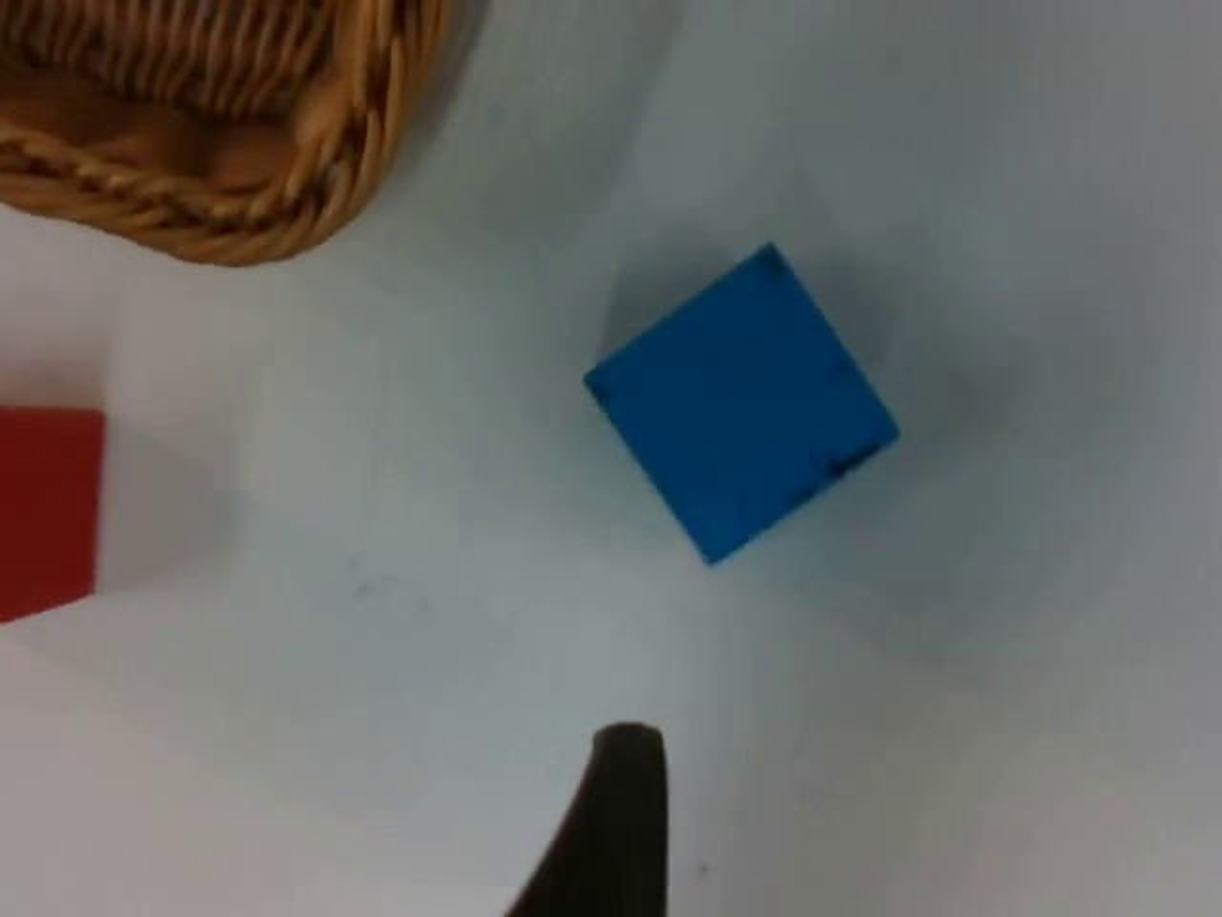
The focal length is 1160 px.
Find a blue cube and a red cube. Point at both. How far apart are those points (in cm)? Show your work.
Blue cube: at (743, 402), depth ~ 25.3 cm
Red cube: at (42, 505), depth ~ 27.6 cm
Difference in the image plane ~ 16.4 cm
Depth difference = 27.6 - 25.3 = 2.3 cm
Straight-line distance = sqrt(difference in the image plane**2 + depth difference**2) = sqrt(16.4**2 + 2.3**2) = 16.6 cm
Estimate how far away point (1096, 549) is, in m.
0.300
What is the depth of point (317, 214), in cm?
24.6
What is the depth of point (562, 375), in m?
0.301
